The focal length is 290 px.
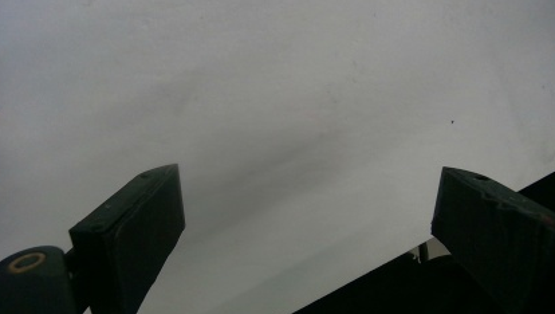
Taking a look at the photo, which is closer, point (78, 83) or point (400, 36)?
point (78, 83)

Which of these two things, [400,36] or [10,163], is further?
[400,36]

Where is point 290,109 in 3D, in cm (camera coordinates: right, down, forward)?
(0.6, -2.2, 13.5)

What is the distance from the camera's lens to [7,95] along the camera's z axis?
4.48 inches

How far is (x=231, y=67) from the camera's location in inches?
5.03

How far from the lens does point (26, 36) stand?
4.41 inches

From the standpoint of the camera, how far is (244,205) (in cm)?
13.9

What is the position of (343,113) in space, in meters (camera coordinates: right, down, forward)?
(0.032, -0.021, 0.140)

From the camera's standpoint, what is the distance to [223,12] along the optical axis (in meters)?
0.12

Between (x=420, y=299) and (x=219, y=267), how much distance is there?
0.793 ft

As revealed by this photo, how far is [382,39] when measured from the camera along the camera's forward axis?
0.14 m

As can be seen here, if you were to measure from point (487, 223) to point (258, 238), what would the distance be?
97mm

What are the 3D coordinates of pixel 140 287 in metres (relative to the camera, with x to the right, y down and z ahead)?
(-0.033, 0.032, 0.069)

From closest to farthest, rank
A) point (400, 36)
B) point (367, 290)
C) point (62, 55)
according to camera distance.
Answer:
1. point (62, 55)
2. point (400, 36)
3. point (367, 290)

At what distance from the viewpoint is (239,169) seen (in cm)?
13.6

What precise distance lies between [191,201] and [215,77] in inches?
2.26

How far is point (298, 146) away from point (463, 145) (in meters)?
0.09

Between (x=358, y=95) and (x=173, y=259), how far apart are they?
0.387ft

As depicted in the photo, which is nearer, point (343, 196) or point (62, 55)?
point (62, 55)

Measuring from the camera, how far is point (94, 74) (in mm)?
118

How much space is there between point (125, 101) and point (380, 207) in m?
0.13

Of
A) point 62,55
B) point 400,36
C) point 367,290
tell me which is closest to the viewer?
point 62,55

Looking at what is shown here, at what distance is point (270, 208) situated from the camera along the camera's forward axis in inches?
5.58
